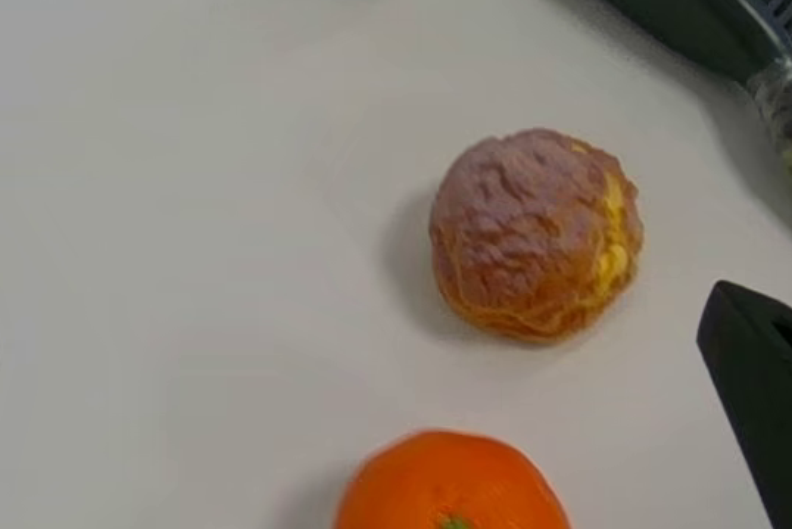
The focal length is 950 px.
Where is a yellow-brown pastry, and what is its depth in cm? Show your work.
Position in the image: (539, 199)
Endpoints: (430, 235), (641, 235)
Apparent span = 641 - 430 = 211 px
True span ~ 7.3 cm
Distance from the camera = focal length * true span / apparent span = 950 * 7.3 / 211 = 32.9 cm
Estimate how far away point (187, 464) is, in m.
0.36
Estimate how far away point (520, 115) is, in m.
0.40
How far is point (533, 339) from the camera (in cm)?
34.9
